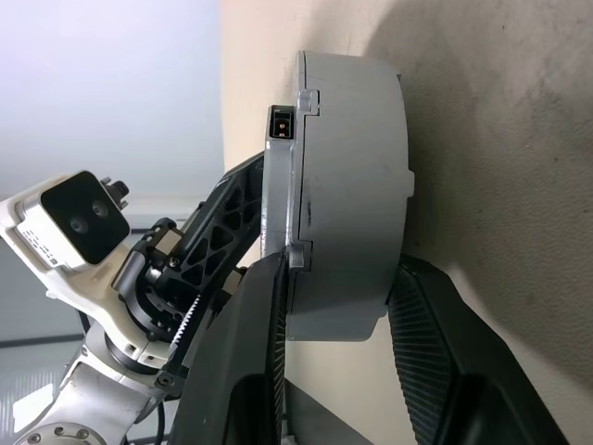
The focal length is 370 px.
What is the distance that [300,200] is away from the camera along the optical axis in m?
0.081

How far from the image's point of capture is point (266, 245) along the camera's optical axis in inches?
3.75

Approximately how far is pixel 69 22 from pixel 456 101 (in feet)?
3.273

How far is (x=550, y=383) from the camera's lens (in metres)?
0.077

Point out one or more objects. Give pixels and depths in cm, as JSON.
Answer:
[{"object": "housing wall", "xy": [347, 184], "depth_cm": 8.1}]

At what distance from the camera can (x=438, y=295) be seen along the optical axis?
71mm

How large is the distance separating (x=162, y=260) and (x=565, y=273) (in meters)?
0.140

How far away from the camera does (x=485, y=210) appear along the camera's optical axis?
0.298ft

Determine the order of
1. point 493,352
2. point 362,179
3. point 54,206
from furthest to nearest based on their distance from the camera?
point 54,206 > point 362,179 > point 493,352

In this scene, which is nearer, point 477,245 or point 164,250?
point 477,245

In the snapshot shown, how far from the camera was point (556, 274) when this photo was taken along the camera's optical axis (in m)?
0.074

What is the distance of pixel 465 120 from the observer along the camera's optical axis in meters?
0.096

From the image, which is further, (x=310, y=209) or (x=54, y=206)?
(x=54, y=206)

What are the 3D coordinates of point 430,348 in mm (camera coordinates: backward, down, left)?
(-67, 23, -25)

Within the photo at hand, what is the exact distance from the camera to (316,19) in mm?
205

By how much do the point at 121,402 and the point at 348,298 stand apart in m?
0.173

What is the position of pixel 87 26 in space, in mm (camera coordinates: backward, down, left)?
(-828, -450, 467)

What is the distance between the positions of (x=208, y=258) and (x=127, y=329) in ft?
0.178
